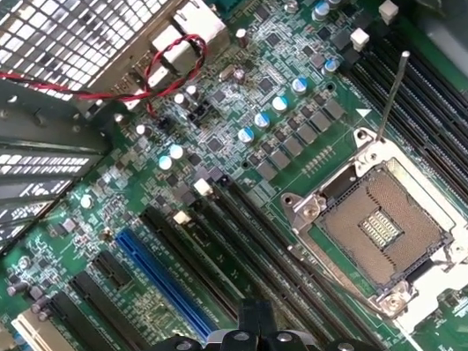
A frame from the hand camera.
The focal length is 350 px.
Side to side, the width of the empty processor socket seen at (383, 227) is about 2.3 inches.
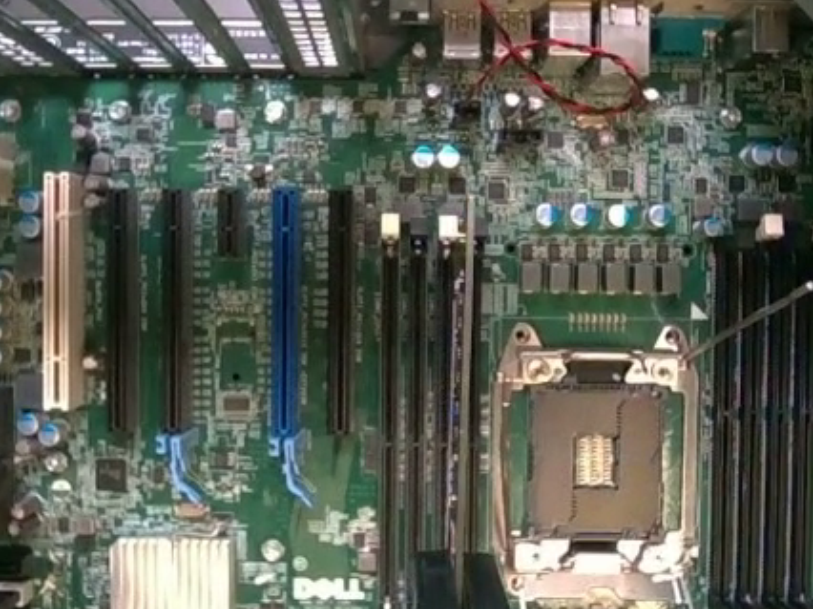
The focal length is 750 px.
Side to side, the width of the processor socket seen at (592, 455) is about 3.1 inches.
